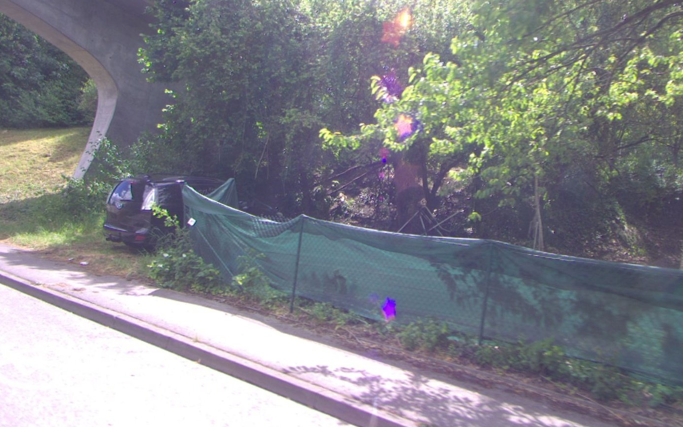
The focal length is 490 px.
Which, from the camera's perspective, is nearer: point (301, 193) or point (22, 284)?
point (22, 284)

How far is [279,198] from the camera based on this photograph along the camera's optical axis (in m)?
17.0

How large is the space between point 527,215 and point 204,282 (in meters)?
11.6

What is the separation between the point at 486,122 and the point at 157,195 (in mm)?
6779

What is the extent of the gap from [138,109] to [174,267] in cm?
1250

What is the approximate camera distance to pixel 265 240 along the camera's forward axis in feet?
23.9

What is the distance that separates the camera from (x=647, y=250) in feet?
49.3

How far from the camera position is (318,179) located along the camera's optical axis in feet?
59.4

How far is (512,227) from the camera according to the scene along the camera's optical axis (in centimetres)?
1576

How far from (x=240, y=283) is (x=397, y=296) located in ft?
7.17

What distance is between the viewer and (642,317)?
4447 millimetres

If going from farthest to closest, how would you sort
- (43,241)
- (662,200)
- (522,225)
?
(662,200), (522,225), (43,241)

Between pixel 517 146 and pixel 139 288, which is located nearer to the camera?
pixel 517 146

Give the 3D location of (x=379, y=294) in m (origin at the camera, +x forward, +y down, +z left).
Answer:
(6.33, 1.02, -0.50)

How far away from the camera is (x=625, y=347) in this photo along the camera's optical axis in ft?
15.5

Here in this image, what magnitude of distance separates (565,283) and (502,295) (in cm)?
66

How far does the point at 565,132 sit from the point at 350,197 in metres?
11.1

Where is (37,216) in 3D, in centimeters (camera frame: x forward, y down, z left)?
(1359, 8, 803)

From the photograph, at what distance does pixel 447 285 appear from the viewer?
582 cm

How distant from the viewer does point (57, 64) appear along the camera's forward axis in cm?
2903

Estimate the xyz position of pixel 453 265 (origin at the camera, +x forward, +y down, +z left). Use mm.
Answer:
(5607, 588, -1315)

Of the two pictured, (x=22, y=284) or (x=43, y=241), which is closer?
(x=22, y=284)

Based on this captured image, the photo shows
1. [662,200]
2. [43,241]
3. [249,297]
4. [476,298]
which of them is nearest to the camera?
[476,298]
